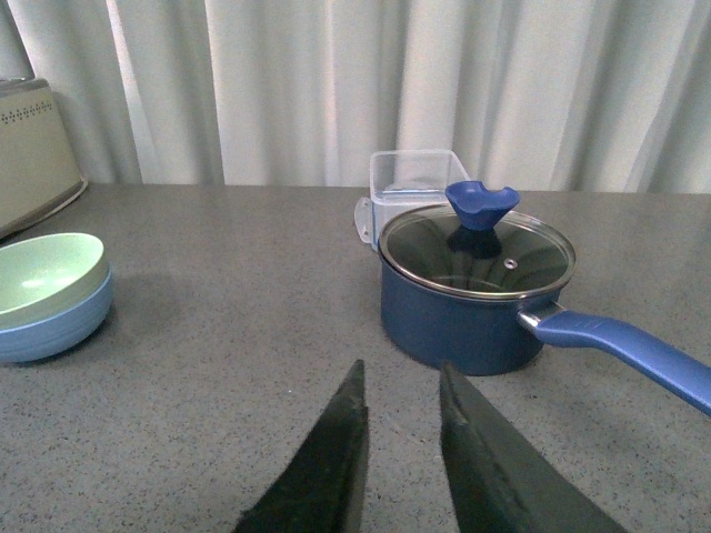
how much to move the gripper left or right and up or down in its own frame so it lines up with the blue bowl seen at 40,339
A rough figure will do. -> Move 26cm left and 16cm down.
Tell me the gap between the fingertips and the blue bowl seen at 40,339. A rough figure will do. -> Around 37cm, I'd say.
